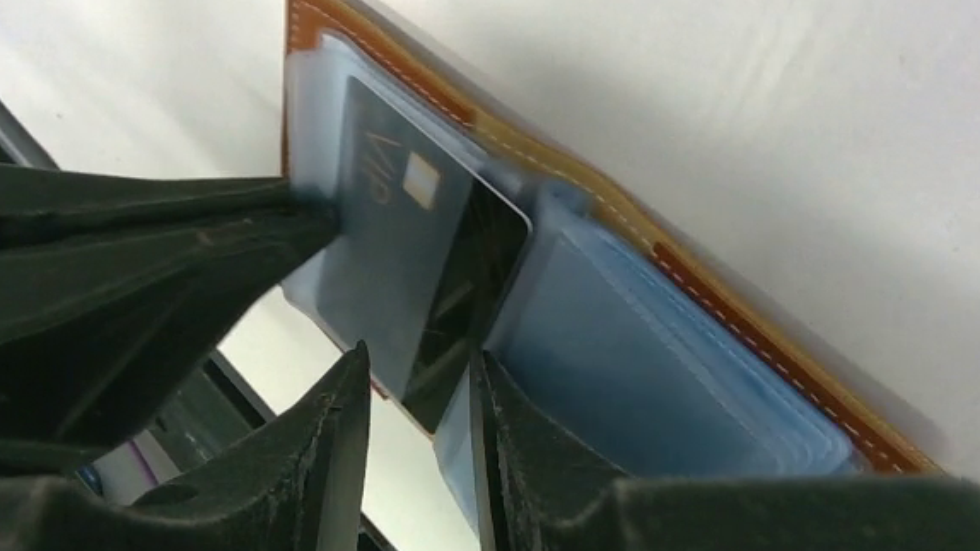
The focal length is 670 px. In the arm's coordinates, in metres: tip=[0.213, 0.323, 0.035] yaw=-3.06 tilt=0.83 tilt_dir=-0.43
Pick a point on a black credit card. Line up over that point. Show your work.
Black credit card: pixel (420, 263)
Going straight down, the gripper lands at: (446, 348)
Gap right in the picture ≈ -0.008 m
Gap up in the picture ≈ 0.019 m
Picture right, in the arm's axes = (cos(yaw), sin(yaw)) = (cos(-3.06), sin(-3.06)) = (-0.997, -0.082)
Picture up, in the arm's axes = (-sin(yaw), cos(yaw)) = (0.082, -0.997)
Move = gap right × picture right + gap up × picture up = -0.008 × (-0.997, -0.082) + 0.019 × (0.082, -0.997) = (0.010, -0.018) m
Target = tip + move = (0.213, 0.323) + (0.010, -0.018) = (0.223, 0.305) m
Length of the move = √(0.010² + (-0.018)²) = 0.021 m
Lined up before moving (within 0.02 m)? 0.021 ≥ 0.02, so no
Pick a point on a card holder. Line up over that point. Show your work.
Card holder: pixel (786, 418)
Going straight down, the gripper lands at: (446, 348)
Gap right in the picture ≈ 0.072 m
Gap up in the picture ≈ 0.022 m, after correcting for the viewing angle (in raw pixels, the point is below the landing spot)
Picture right, in the arm's axes = (cos(yaw), sin(yaw)) = (cos(-3.06), sin(-3.06)) = (-0.997, -0.082)
Picture up, in the arm's axes = (-sin(yaw), cos(yaw)) = (0.082, -0.997)
Move = gap right × picture right + gap up × picture up = 0.072 × (-0.997, -0.082) + 0.022 × (0.082, -0.997) = (-0.070, -0.028) m
Target = tip + move = (0.213, 0.323) + (-0.070, -0.028) = (0.143, 0.295) m
Length of the move = √((-0.070)² + (-0.028)²) = 0.075 m
Lined up before moving (within 0.02 m)? 0.075 ≥ 0.02, so no
